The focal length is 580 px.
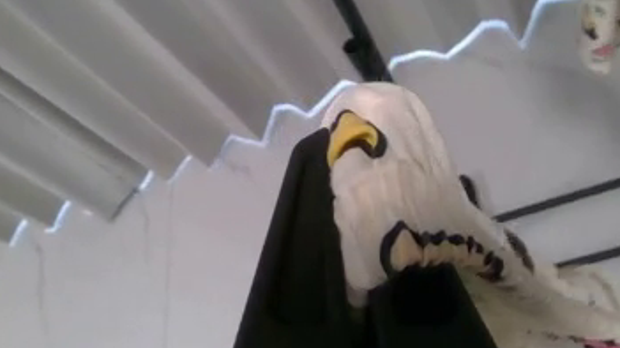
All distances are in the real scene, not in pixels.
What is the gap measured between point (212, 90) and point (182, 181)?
343 mm

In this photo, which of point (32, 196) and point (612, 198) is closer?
point (612, 198)

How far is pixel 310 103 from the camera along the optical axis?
166.5 centimetres

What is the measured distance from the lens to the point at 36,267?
1.86m

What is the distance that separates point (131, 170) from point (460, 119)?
3.254ft

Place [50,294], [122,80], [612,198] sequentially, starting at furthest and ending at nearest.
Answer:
[50,294] → [122,80] → [612,198]

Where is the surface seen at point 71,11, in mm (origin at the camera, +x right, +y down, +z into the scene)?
(-533, -364, 1252)

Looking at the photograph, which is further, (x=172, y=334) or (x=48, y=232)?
(x=48, y=232)

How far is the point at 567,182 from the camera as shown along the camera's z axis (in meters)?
1.25

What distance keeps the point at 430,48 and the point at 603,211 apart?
0.62 meters

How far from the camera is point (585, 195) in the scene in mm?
1222

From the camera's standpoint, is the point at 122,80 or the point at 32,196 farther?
the point at 32,196

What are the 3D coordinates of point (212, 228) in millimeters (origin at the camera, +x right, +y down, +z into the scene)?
(-272, 154, 1612)

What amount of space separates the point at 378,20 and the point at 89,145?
894mm

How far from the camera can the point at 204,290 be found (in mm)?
1533

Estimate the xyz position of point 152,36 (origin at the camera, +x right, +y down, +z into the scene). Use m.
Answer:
(-0.373, -0.329, 1.346)

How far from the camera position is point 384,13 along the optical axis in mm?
1450

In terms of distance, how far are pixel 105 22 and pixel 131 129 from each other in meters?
0.38

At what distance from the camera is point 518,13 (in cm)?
145.4

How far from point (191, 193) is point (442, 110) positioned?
76.4 centimetres

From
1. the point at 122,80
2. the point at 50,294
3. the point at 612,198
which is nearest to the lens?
the point at 612,198

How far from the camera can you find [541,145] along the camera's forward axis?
1314 millimetres

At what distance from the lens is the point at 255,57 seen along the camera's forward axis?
1.49 m
